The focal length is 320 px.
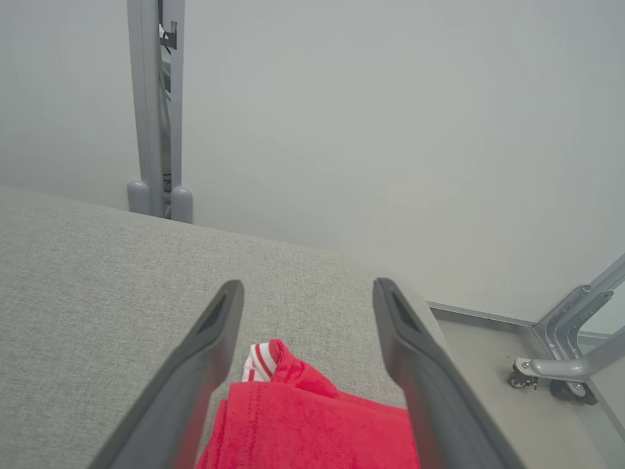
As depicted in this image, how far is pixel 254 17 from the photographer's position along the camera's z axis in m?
0.454

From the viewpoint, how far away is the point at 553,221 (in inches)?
25.18

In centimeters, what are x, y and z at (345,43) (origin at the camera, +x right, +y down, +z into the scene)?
(4.6, -26.7, 47.2)

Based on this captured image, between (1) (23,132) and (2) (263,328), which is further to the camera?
(1) (23,132)

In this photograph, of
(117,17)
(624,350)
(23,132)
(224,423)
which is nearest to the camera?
(224,423)

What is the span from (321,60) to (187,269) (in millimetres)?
368

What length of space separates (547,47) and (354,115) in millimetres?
284

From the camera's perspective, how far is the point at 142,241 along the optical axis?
296mm

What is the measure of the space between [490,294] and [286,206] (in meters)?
0.531

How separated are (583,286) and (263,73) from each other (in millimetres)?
822

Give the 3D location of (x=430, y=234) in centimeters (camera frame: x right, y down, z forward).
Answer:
(23.9, 0.0, 66.2)

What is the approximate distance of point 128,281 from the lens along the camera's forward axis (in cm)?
24.8

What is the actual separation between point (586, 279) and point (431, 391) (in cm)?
89.7

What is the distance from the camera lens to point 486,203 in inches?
24.34

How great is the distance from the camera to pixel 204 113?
52.8cm

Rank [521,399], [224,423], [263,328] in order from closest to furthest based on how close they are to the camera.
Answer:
[224,423], [263,328], [521,399]

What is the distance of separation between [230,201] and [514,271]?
0.632 metres

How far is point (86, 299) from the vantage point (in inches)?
8.75

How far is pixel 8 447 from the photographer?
0.140 meters

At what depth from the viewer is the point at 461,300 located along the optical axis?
0.775 m

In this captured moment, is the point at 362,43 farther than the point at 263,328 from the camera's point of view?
Yes

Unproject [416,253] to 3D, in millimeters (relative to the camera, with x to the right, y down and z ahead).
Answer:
(222, 40, 689)

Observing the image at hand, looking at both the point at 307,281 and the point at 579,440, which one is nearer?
the point at 307,281
